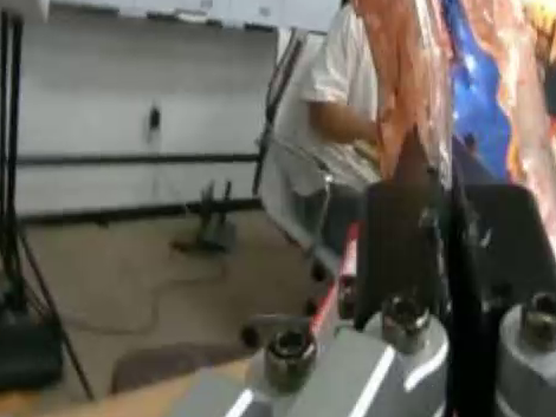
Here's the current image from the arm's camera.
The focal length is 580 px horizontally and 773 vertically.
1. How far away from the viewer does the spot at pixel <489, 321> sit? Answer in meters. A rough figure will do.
0.1
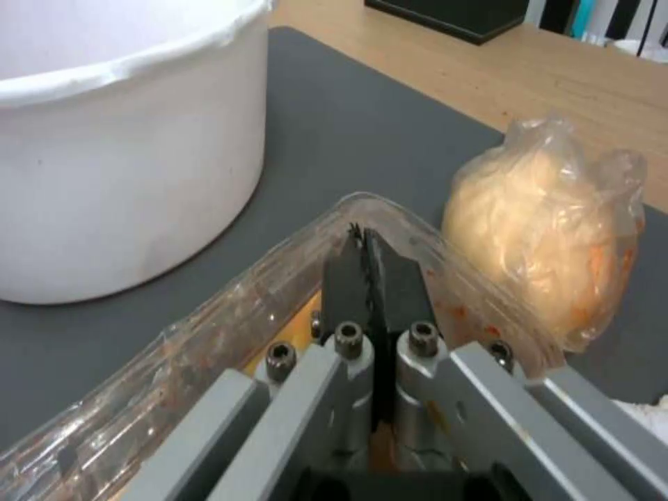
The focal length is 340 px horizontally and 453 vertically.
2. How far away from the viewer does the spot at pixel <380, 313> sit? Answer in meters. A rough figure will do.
0.1
